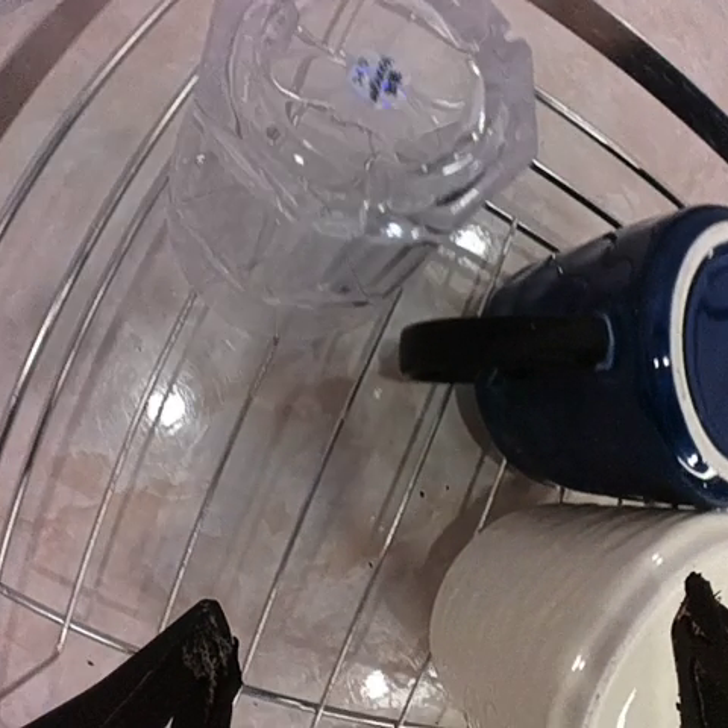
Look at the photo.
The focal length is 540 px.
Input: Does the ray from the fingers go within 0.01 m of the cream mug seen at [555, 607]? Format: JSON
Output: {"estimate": false}
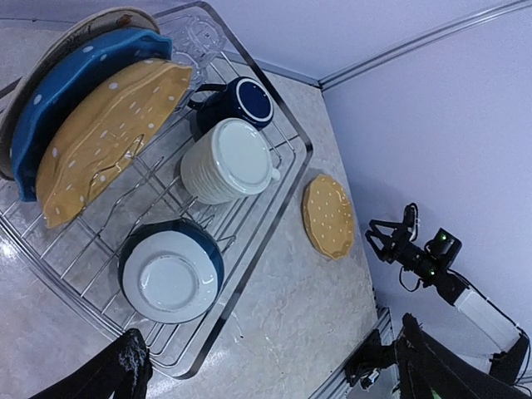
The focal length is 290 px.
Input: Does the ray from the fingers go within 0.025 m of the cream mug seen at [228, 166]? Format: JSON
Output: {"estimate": false}
